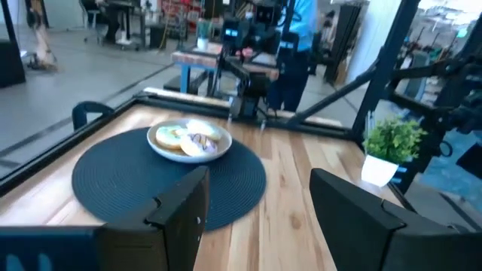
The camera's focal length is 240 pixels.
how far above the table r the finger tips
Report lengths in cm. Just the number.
25.1
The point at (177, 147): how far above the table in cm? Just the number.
2.3
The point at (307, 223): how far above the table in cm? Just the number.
0.0
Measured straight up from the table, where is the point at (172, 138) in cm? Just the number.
3.4
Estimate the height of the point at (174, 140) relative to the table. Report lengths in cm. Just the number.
3.5
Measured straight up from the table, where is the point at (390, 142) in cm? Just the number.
11.5
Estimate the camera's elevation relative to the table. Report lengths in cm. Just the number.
31.5
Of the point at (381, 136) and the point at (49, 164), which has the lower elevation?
point at (49, 164)
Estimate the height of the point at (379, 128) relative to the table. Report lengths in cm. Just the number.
13.0
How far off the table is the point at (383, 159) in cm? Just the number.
7.0
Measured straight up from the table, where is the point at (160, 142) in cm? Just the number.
2.9
